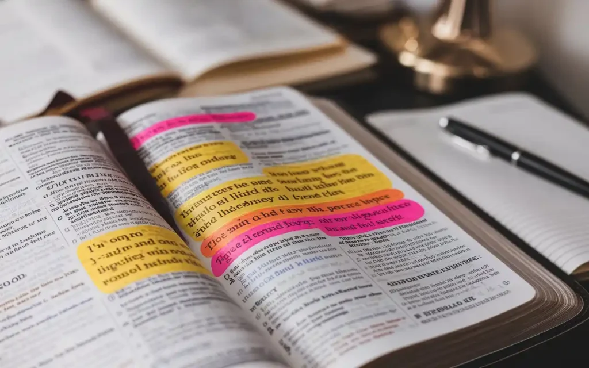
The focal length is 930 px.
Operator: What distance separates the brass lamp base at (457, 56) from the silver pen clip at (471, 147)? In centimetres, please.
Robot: 11.4 centimetres
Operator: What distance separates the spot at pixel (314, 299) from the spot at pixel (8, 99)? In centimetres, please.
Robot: 32.2 centimetres
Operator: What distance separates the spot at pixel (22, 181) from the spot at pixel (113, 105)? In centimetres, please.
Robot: 15.0 centimetres
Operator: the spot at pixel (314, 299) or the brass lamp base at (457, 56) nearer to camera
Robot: Should be the spot at pixel (314, 299).
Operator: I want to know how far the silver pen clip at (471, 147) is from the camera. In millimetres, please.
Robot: Around 640 millimetres.
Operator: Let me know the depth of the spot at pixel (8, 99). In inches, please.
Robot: That's 26.3 inches.
